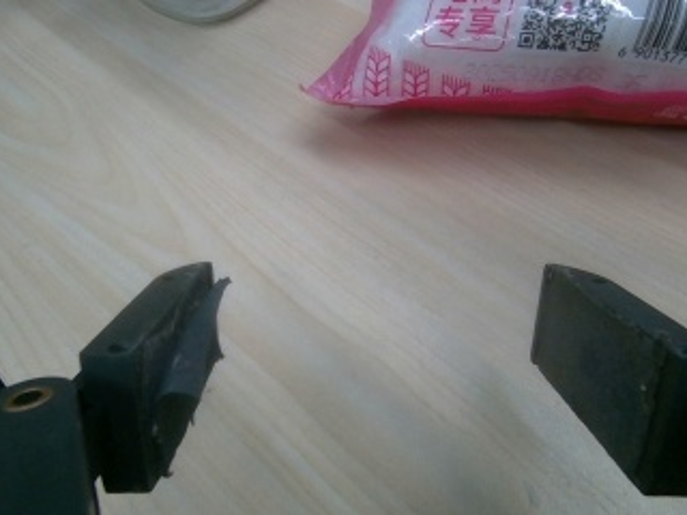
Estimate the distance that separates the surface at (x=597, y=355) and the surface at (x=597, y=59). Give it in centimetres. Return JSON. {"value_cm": 9.4}
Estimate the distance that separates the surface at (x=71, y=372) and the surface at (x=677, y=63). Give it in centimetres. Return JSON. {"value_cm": 18.9}
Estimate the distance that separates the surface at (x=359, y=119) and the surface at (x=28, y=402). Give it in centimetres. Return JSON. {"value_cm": 14.0}
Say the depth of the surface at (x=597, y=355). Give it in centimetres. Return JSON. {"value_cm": 7.7}
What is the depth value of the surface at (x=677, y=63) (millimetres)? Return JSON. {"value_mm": 127}
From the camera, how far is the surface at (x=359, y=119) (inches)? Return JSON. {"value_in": 6.8}
